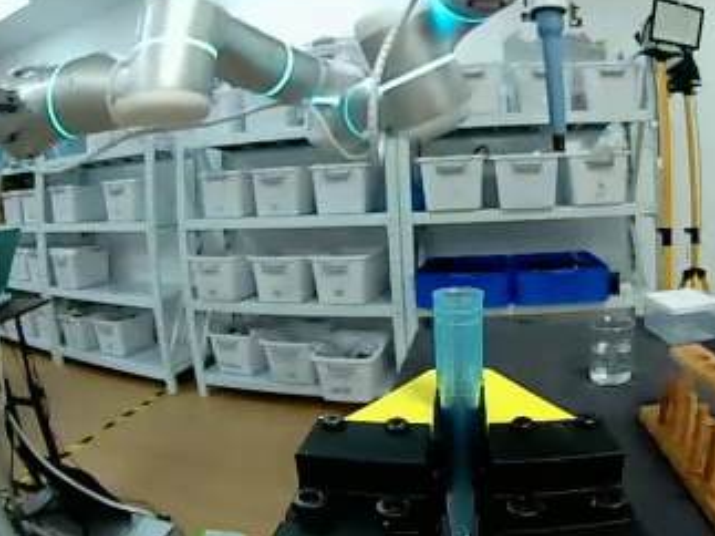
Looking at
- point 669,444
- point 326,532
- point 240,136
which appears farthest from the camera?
point 240,136

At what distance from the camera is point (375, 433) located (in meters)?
0.115

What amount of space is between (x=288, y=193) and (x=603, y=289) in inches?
59.58

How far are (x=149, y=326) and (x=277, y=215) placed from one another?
1.426m

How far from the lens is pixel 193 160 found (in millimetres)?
2717

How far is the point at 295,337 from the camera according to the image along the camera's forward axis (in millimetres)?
2461

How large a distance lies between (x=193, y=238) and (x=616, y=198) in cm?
242.3

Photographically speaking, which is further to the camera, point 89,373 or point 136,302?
point 89,373

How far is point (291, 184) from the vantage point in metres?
2.228

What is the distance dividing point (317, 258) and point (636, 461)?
1.900 m

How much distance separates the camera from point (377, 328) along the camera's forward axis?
244.6cm

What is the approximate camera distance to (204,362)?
8.557 ft

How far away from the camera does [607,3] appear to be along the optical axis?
2.094m

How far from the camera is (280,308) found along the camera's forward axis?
2.274 m

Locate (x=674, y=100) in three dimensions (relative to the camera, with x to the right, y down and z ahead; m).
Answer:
(1.747, -0.915, 2.050)

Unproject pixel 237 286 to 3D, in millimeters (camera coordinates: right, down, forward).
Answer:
(-618, 106, 2358)

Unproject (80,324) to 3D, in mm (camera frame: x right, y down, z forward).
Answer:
(-1911, 438, 2778)

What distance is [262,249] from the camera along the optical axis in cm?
280.3

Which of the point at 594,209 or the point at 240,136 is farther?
the point at 240,136

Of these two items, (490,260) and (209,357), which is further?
(209,357)

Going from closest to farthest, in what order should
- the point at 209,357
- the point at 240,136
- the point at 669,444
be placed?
the point at 669,444, the point at 240,136, the point at 209,357

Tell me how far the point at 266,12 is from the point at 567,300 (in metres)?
2.485

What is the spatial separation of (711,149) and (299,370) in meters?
2.572
